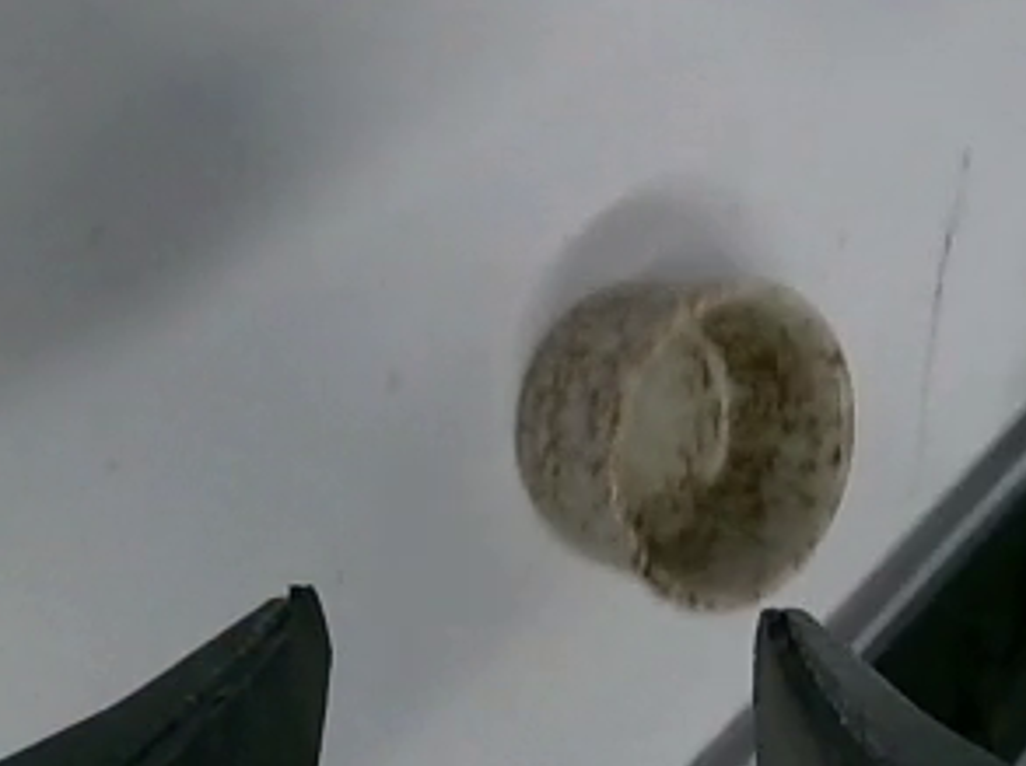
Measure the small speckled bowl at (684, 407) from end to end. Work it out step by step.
Real size ≈ 7.6 cm
Edge pixels: (520, 444), (849, 444)
Size in the image = 849 - 520 = 329 px
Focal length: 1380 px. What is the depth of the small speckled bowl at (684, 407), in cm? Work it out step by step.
Depth = focal length × real size / size in the image = 1380 × 7.6 / 329 = 31.9 cm
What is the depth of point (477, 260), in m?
0.292
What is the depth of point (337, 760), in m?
0.291
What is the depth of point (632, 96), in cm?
31.0
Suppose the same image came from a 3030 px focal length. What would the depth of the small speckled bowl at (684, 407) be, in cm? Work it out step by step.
Depth = focal length × real size / size in the image = 3030 × 7.6 / 329 = 70.0 cm
